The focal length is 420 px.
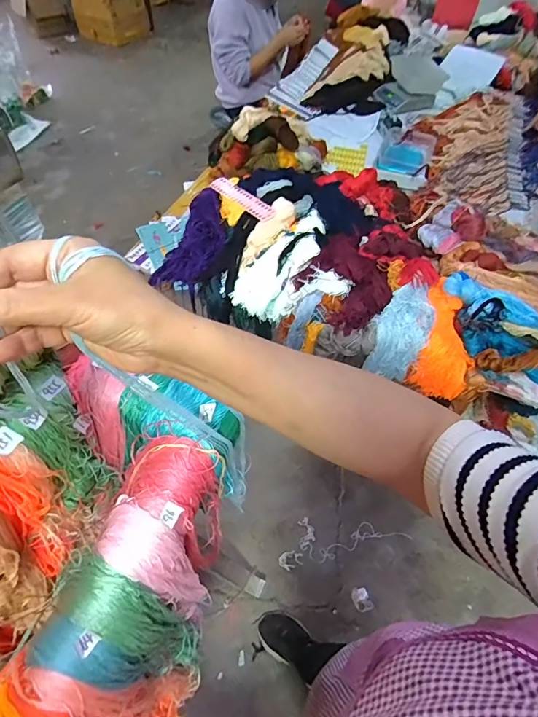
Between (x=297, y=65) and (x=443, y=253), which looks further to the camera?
(x=297, y=65)

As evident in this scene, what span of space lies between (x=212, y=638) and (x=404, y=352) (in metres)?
0.920

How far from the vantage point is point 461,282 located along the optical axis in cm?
102.7

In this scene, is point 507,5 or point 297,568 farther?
point 507,5

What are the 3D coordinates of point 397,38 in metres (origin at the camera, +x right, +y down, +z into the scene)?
(0.592, -1.473, 1.926)

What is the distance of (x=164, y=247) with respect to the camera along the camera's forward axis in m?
1.225

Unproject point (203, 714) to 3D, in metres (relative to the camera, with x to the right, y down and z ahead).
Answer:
(-0.166, 0.897, 1.055)

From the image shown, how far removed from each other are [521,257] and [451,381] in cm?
43.3

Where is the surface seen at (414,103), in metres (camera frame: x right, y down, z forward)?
(0.572, -1.005, 1.647)

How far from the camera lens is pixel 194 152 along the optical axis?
244.2cm

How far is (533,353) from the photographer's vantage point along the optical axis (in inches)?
39.29

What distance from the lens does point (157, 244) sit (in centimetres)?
122.8

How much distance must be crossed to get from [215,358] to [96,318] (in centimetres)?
7.9

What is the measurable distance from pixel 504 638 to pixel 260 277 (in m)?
0.961

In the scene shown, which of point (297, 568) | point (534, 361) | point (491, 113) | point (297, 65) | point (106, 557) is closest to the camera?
point (106, 557)

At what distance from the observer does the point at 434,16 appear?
197.4cm

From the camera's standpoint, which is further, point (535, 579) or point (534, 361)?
point (534, 361)

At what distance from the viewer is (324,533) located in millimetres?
1313

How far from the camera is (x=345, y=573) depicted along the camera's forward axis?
4.089 ft

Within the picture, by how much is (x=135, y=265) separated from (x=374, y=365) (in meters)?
0.715

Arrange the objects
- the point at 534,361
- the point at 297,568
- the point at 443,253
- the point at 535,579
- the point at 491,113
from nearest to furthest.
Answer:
the point at 535,579 < the point at 534,361 < the point at 443,253 < the point at 297,568 < the point at 491,113

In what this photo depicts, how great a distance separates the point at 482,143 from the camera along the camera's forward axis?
4.728 feet

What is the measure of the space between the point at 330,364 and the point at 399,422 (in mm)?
69
